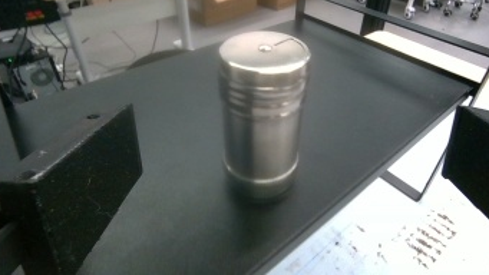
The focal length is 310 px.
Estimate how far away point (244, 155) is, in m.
0.15
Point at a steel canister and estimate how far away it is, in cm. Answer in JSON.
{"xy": [264, 121], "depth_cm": 13.2}
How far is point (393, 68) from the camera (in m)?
0.29
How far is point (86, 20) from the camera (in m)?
1.46
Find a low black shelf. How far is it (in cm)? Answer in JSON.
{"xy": [357, 96], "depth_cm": 24.7}
